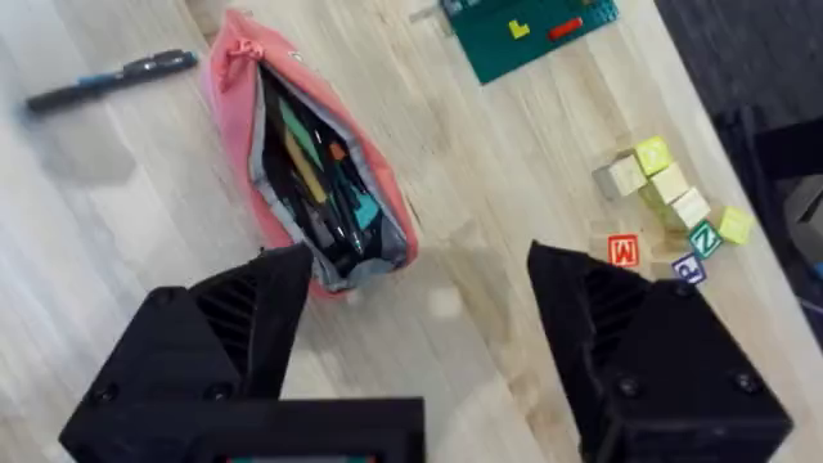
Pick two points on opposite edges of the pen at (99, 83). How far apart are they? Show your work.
Physical span ≈ 13.1 cm
Edges: (27, 107), (193, 54)
Apparent span = √((193 − 27)² + (107 − 54)²) = 174 px
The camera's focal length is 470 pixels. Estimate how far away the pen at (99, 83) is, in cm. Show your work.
Distance from the camera = focal length × physical span ÷ apparent span = 470 × 13.1 ÷ 174 = 35.4 cm
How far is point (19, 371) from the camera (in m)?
0.367
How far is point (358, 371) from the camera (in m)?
0.411
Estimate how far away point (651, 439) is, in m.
0.101
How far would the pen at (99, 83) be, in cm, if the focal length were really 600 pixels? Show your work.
Distance from the camera = focal length × physical span ÷ apparent span = 600 × 13.1 ÷ 174 = 45.2 cm
